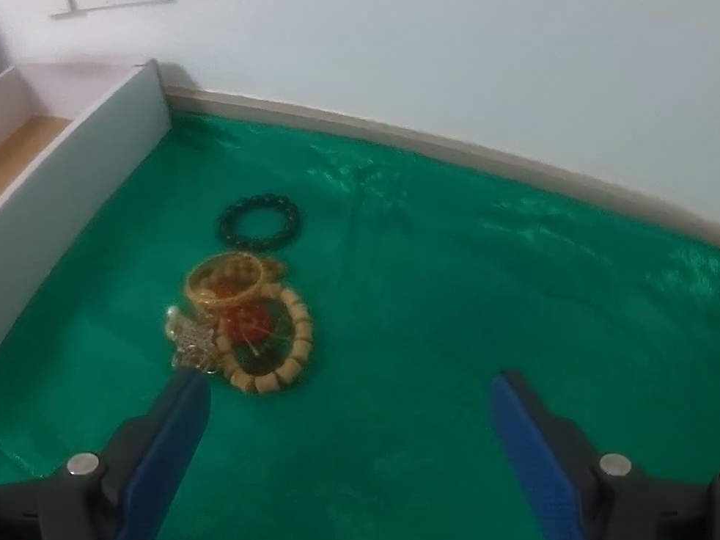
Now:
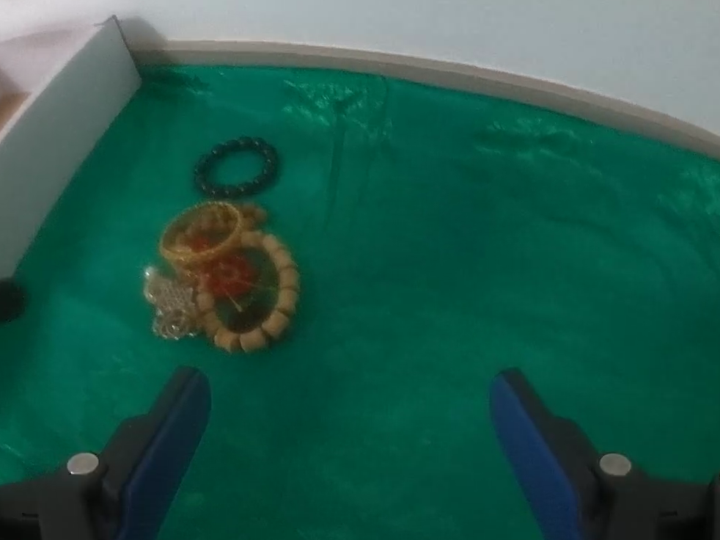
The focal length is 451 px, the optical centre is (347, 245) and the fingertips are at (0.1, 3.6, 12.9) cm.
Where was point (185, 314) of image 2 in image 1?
[206, 353]
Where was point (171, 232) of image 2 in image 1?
[195, 275]
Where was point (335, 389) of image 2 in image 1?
[340, 434]
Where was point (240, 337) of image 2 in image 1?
[255, 380]
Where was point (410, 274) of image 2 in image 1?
[414, 336]
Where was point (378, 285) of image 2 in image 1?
[384, 343]
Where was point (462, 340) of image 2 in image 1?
[458, 399]
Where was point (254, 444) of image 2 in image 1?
[262, 477]
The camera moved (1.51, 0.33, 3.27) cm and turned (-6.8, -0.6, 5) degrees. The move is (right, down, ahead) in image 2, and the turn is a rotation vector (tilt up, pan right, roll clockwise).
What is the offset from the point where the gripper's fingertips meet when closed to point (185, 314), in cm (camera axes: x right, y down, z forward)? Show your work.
Match in image 1: (206, 353)
Lens distortion: small
Without the rotation = (206, 353) rotated by (6.8, 0.6, -5) degrees = (222, 309)
Shift in x = 222 - 185 = 37 px
Pixels from centre = 222 - 347 = -125 px
Depth = (focal length * move right - pixels from centre * move ahead) / shift = (451 * 1.51 - (-125) * 3.27) / 37 = (681.01 - (-408.75)) / 37 = 1089.76 / 37 = 29.5 cm
Right of the camera ~ -11.2 cm
Down from the camera ~ 4.7 cm
Offset = (right, down, depth) - fingertips = (-11.2, 4.7, 29.5) - (0.1, 3.6, 12.9) = (-11.3, 1.1, 16.6) cm
Between the fingers? no
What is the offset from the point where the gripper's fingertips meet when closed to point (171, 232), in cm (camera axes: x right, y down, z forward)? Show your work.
Match in image 1: (195, 275)
Lens distortion: too large to triangulate
Depth by eye ~ 33.4 cm
Right of the camera ~ -13.8 cm
Down from the camera ~ -1.1 cm
Offset = (right, down, depth) - fingertips = (-13.8, -1.1, 33.4) - (0.1, 3.6, 12.9) = (-13.9, -4.7, 20.5) cm
Between the fingers? no
